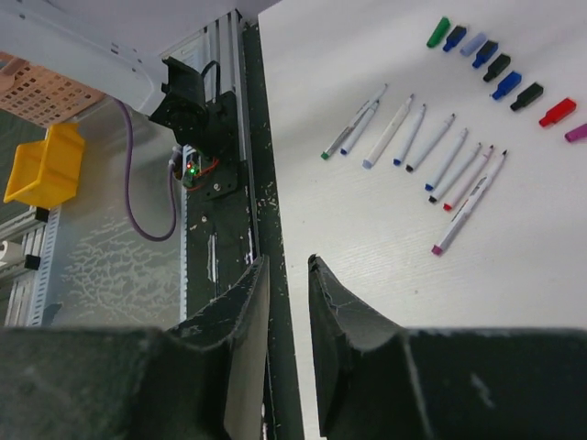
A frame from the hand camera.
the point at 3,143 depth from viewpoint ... 46 in
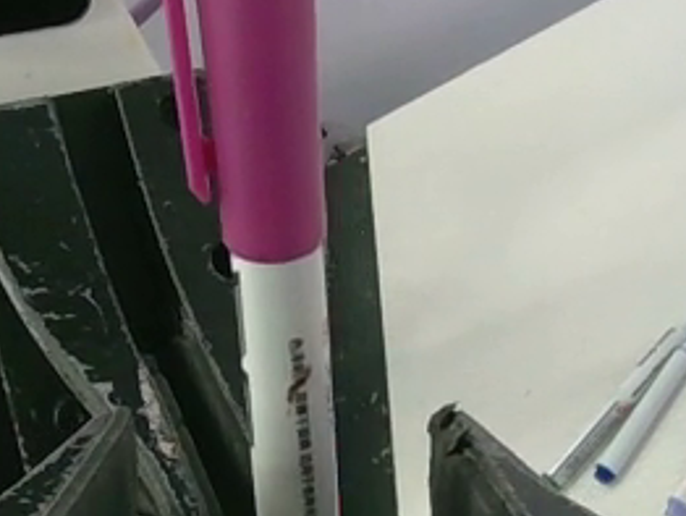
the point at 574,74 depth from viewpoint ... 26 in
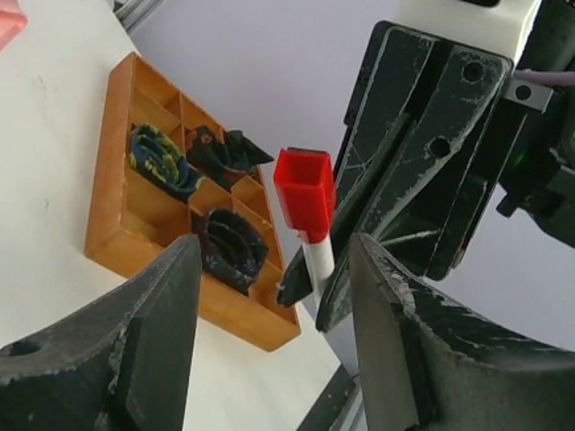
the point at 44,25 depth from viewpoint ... 25 in
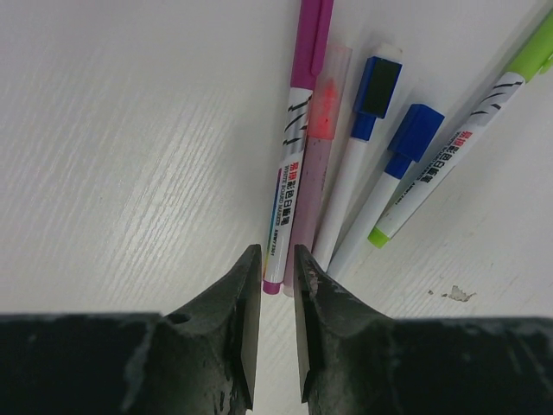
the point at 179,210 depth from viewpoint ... 6 in
